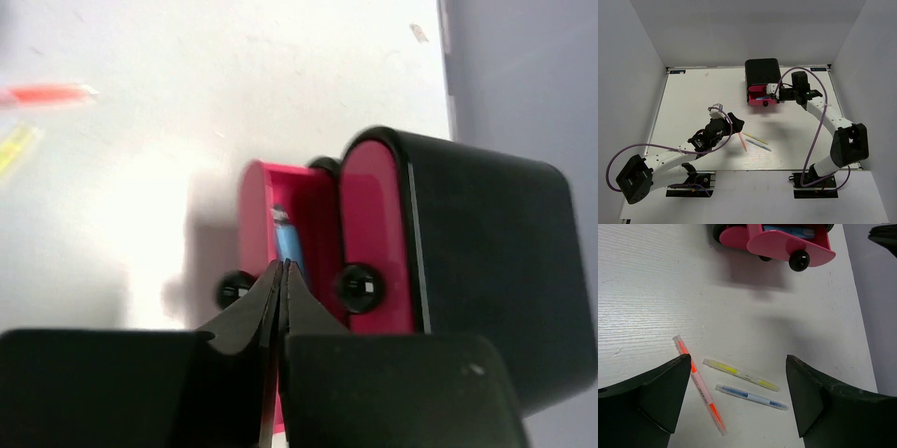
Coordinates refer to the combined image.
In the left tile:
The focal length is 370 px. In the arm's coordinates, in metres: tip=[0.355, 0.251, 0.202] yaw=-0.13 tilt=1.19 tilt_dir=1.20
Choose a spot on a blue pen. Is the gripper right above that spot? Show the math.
Blue pen: pixel (288, 243)
Spot straight below the gripper: (178, 293)
Offset right in the image ~ 0.059 m
Offset up in the image ~ 0.035 m
Image right, in the arm's axes = (cos(yaw), sin(yaw)) = (cos(-0.13), sin(-0.13)) = (0.992, -0.130)
Image up, in the arm's axes = (-sin(yaw), cos(yaw)) = (0.130, 0.992)
Move = offset right * image right + offset up * image up = 0.059 * (0.992, -0.130) + 0.035 * (0.130, 0.992) = (0.063, 0.027) m
Goal = tip + move = (0.355, 0.251) + (0.063, 0.027) = (0.418, 0.278) m
Length of the move = sqrt(0.063**2 + 0.027**2) = 0.069 m
Lined up (within 0.02 m)? 0.069 >= 0.02, so no
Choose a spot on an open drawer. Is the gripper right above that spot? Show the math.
Open drawer: pixel (255, 215)
Spot straight below the gripper: (178, 293)
Offset right in the image ~ 0.025 m
Offset up in the image ~ 0.048 m
Image right, in the arm's axes = (cos(yaw), sin(yaw)) = (cos(-0.13), sin(-0.13)) = (0.992, -0.130)
Image up, in the arm's axes = (-sin(yaw), cos(yaw)) = (0.130, 0.992)
Move = offset right * image right + offset up * image up = 0.025 * (0.992, -0.130) + 0.048 * (0.130, 0.992) = (0.031, 0.044) m
Goal = tip + move = (0.355, 0.251) + (0.031, 0.044) = (0.386, 0.295) m
Length of the move = sqrt(0.031**2 + 0.044**2) = 0.054 m
Lined up (within 0.02 m)? 0.054 >= 0.02, so no
